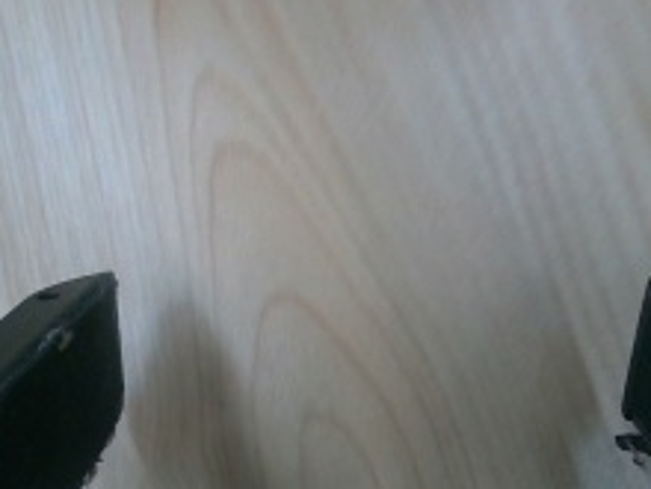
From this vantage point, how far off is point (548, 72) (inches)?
4.9in
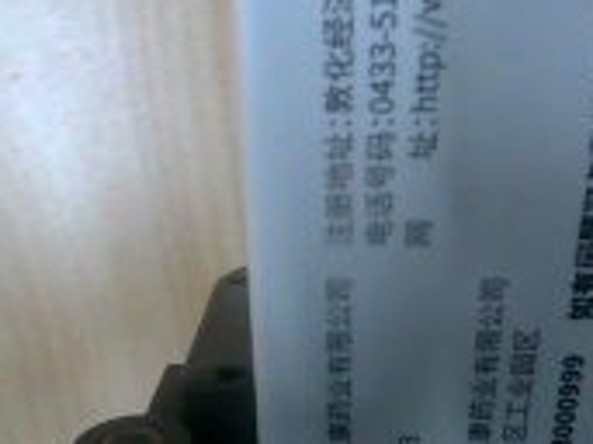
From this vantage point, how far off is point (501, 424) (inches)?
2.7in
